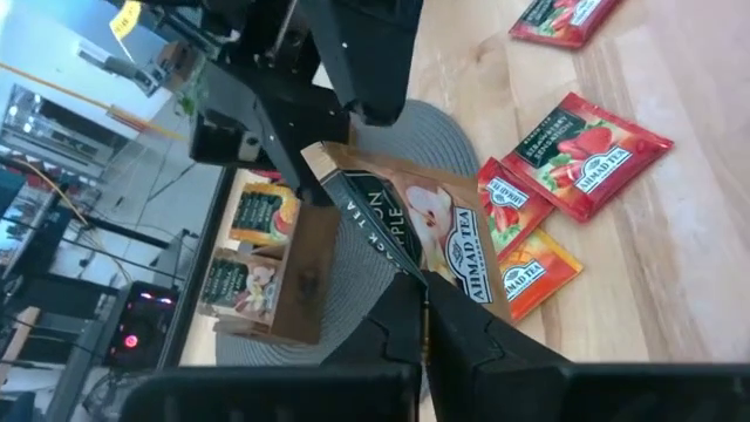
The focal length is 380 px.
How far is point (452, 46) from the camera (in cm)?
37.9
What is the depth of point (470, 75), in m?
0.344
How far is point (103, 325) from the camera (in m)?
2.099
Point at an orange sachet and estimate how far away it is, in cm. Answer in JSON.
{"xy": [540, 267], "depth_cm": 22.4}
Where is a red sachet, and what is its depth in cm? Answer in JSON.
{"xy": [587, 150], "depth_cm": 23.3}
